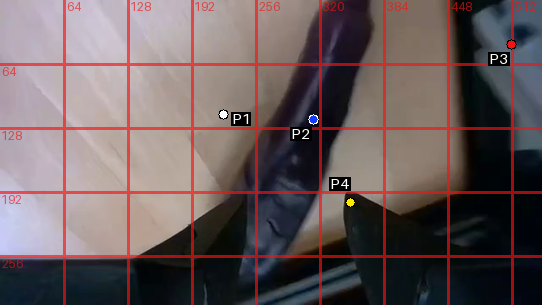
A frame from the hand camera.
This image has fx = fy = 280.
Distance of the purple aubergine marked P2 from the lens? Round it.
The range from the camera to the purple aubergine marked P2 is 0.12 m.
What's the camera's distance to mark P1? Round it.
Relative to the camera, mark P1 sits at a depth of 0.14 m.
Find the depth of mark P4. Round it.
The camera is separated from mark P4 by 0.10 m.
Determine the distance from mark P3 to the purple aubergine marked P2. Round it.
The distance of mark P3 from the purple aubergine marked P2 is about 0.09 m.
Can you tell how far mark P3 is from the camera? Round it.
Mark P3 sits 0.12 m from the camera.
